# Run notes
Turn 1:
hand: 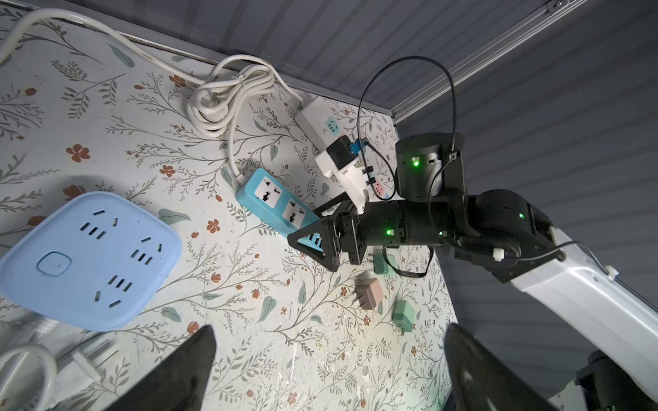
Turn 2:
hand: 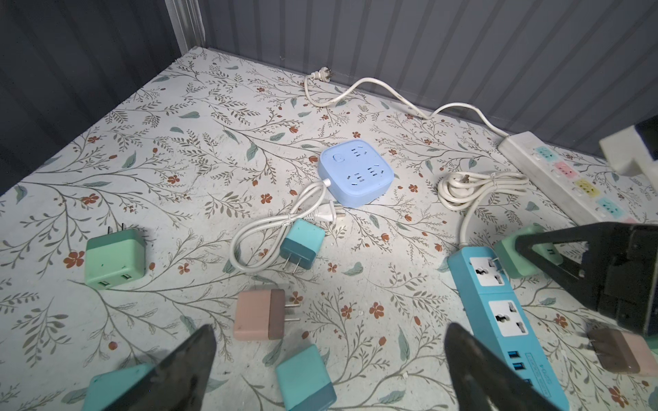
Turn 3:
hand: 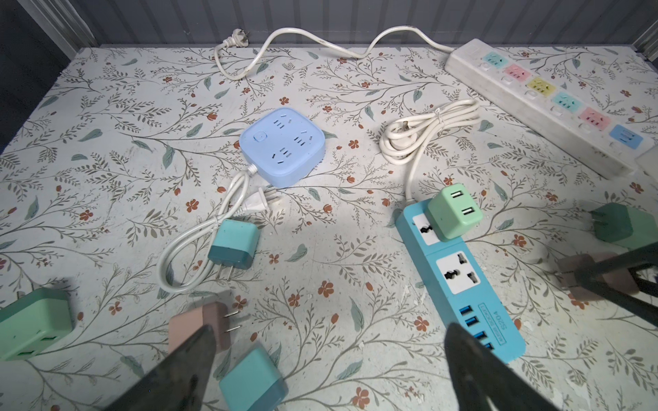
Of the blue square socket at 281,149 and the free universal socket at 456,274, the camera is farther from the blue square socket.
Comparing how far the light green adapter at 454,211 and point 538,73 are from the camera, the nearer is the light green adapter at 454,211.
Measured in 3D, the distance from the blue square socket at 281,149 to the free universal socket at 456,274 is 245 millimetres.
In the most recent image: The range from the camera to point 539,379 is 222 millimetres.
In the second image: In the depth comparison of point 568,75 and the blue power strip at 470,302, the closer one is the blue power strip at 470,302.
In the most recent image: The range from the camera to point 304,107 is 383 millimetres.
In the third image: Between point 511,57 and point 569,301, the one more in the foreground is point 569,301.
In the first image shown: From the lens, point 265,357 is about 298 millimetres away.
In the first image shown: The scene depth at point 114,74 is 270 millimetres.
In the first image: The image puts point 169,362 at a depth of 72 millimetres.
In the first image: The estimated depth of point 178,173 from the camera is 288 millimetres.
